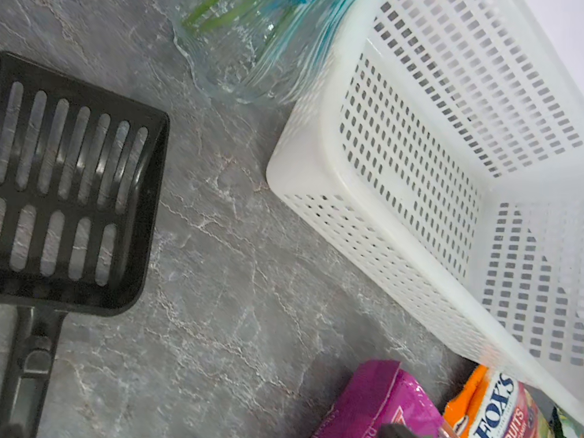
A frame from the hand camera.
Query: Which of the spot at (449,18) or the black slotted scoop at (51,195) is the shorter distance from the camera?
Result: black slotted scoop at (51,195)
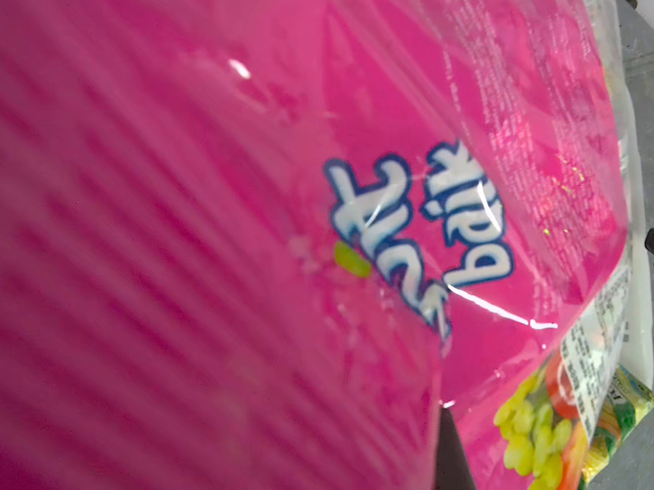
Query: Which of the spot at (335,462) or the spot at (633,70) is the shorter distance from the camera?
Result: spot at (335,462)
